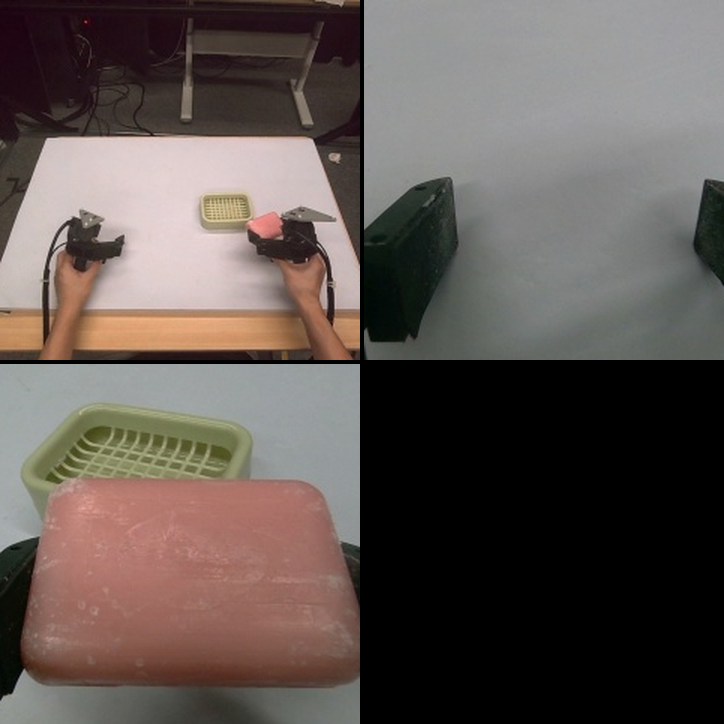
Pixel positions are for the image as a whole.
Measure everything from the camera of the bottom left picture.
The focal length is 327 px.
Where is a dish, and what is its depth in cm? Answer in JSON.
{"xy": [138, 450], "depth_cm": 21.6}
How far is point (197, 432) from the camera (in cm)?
19.8
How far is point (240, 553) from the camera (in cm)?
7.2
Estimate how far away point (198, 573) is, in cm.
7.0
